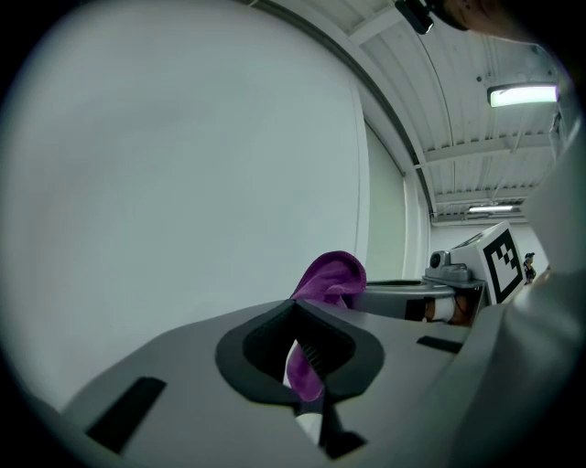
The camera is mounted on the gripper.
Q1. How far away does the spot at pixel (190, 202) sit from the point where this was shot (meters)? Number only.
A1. 0.224

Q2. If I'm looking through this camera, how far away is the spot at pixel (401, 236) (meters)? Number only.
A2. 1.559

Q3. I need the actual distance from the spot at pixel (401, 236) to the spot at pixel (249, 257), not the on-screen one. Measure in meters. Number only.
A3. 1.983

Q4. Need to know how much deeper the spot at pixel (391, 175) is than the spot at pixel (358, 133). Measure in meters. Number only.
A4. 0.867

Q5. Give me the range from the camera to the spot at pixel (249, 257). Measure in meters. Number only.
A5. 0.289

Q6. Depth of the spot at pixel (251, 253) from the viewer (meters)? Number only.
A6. 0.291

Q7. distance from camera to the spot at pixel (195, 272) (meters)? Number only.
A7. 0.226

